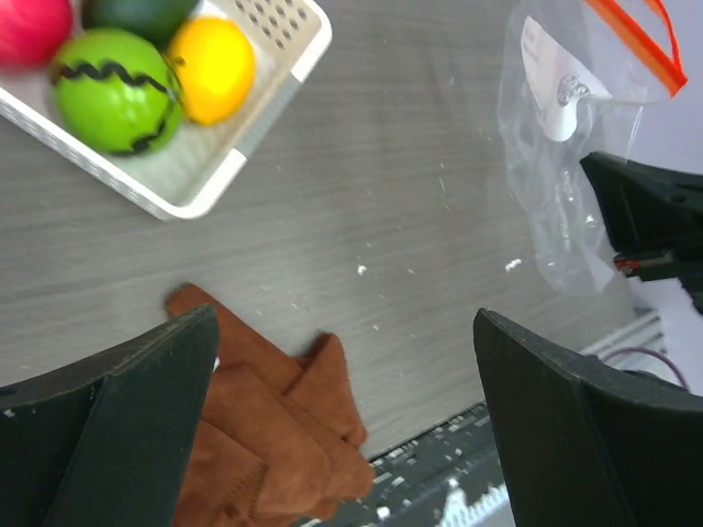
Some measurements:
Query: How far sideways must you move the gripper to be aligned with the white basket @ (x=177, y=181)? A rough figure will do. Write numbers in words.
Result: left: fourteen centimetres
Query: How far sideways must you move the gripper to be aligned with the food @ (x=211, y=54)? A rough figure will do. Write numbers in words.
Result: left: ten centimetres
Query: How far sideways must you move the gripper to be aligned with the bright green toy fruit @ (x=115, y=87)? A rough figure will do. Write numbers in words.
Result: left: fourteen centimetres
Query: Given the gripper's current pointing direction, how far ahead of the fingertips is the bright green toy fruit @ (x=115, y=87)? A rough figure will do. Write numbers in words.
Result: seventeen centimetres
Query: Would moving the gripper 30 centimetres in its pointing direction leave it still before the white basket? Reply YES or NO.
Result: NO
